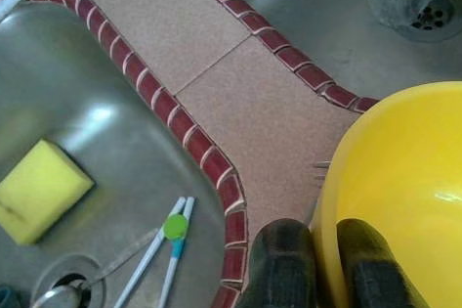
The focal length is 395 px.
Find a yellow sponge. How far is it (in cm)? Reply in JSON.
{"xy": [35, 189], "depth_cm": 40.2}
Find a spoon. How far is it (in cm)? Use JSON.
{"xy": [57, 303], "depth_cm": 39.0}
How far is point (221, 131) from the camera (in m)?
0.22
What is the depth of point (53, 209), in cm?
40.3
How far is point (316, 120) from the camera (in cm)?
21.3
